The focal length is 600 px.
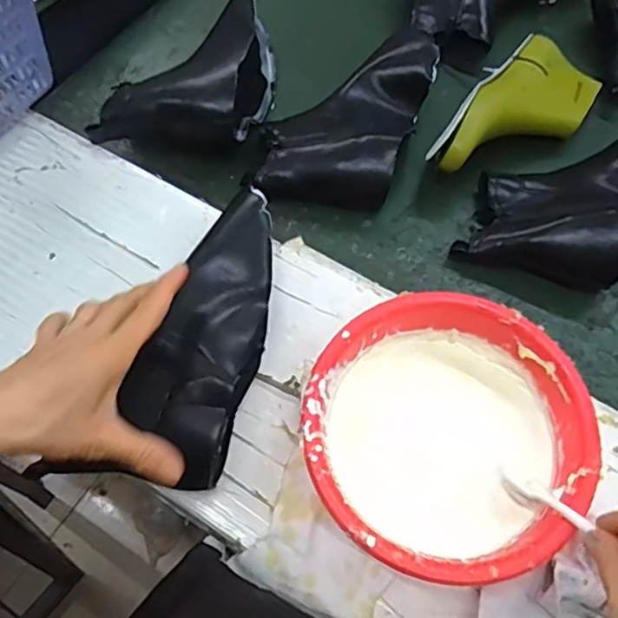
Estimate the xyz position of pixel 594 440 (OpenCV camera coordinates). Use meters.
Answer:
(0.188, 0.087, 0.395)

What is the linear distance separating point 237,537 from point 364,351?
0.167 meters

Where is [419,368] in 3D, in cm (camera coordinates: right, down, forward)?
(8.5, 4.6, 46.2)

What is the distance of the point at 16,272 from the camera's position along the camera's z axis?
54.3 centimetres

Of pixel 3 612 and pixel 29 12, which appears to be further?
pixel 3 612

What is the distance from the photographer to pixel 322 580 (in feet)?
1.391

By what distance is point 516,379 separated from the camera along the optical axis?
452mm

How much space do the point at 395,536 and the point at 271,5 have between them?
2.187 feet

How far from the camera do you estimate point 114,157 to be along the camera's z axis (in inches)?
23.46

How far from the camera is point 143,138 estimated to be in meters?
0.602

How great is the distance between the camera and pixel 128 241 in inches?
21.79

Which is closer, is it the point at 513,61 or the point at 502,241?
the point at 502,241

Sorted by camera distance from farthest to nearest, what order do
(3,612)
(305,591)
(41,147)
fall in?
(3,612) → (41,147) → (305,591)

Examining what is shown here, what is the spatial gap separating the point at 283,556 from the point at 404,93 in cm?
48.6

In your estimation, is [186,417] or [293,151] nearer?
[186,417]

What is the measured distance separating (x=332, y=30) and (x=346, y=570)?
0.641m

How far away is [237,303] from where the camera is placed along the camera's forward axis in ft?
1.539

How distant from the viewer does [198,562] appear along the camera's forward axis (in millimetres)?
520

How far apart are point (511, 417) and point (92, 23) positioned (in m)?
1.099

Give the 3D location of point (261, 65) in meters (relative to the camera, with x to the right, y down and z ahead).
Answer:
(-0.055, -0.284, 0.698)

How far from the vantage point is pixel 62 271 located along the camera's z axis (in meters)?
0.546

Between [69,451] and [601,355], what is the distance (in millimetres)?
445

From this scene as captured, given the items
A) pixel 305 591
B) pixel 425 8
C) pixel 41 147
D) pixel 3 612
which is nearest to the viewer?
pixel 305 591
